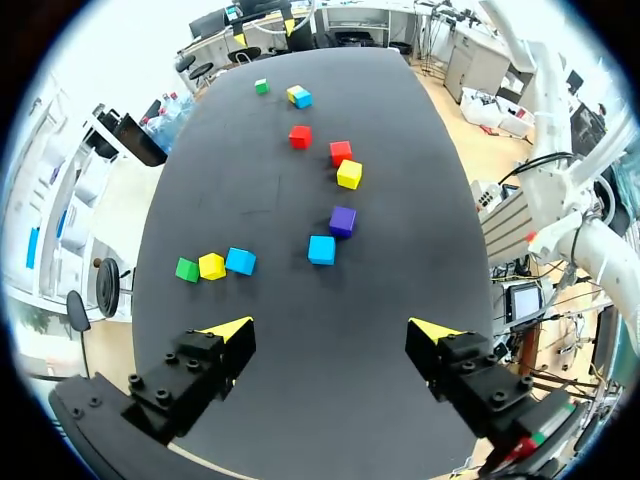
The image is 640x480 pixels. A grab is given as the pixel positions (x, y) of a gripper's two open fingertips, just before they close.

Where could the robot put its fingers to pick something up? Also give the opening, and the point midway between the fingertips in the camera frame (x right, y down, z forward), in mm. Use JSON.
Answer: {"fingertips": [[235, 288], [253, 239]], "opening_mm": 77, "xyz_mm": [-126, 28, 290]}

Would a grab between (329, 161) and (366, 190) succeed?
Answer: No

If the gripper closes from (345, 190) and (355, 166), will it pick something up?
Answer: Yes

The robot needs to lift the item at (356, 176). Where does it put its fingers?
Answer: [[334, 173], [366, 183]]

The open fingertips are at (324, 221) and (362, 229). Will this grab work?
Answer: Yes

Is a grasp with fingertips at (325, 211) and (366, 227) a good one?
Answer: Yes

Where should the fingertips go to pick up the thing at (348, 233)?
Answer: [[325, 221], [361, 229]]

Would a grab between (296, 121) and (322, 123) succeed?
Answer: No

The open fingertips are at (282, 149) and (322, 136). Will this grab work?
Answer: Yes

